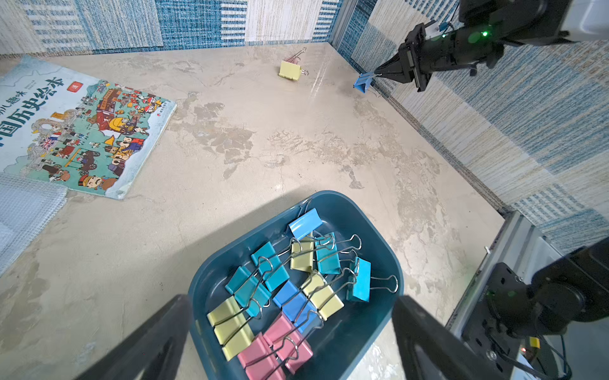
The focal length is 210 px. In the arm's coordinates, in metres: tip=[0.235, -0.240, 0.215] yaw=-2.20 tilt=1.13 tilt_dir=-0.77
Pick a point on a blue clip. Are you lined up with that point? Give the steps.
Blue clip: pixel (303, 226)
Spot straight below the gripper: (249, 332)
Error right in the image ≈ 0.060 m
Error up in the image ≈ 0.119 m
Image right, in the arm's axes = (cos(yaw), sin(yaw)) = (cos(-2.20), sin(-2.20)) = (-0.589, -0.808)
Image up, in the arm's axes = (-sin(yaw), cos(yaw)) = (0.808, -0.589)
Move = error right * image right + error up * image up = 0.060 * (-0.589, -0.808) + 0.119 * (0.808, -0.589) = (0.061, -0.119) m
Target = tip + move = (0.235, -0.240) + (0.061, -0.119) = (0.296, -0.359) m
Distance to move = sqrt(0.061^2 + (-0.119)^2) = 0.134 m
Lined up (within 0.02 m)? 0.134 >= 0.02, so no
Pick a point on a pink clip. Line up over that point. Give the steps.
Pink clip: pixel (282, 326)
Spot straight below the gripper: (249, 332)
Error right in the image ≈ 0.037 m
Error up in the image ≈ 0.006 m
Image right, in the arm's axes = (cos(yaw), sin(yaw)) = (cos(-2.20), sin(-2.20)) = (-0.589, -0.808)
Image up, in the arm's axes = (-sin(yaw), cos(yaw)) = (0.808, -0.589)
Move = error right * image right + error up * image up = 0.037 * (-0.589, -0.808) + 0.006 * (0.808, -0.589) = (-0.017, -0.033) m
Target = tip + move = (0.235, -0.240) + (-0.017, -0.033) = (0.218, -0.273) m
Distance to move = sqrt((-0.017)^2 + (-0.033)^2) = 0.037 m
Lined up before the move (within 0.02 m)? 0.037 >= 0.02, so no
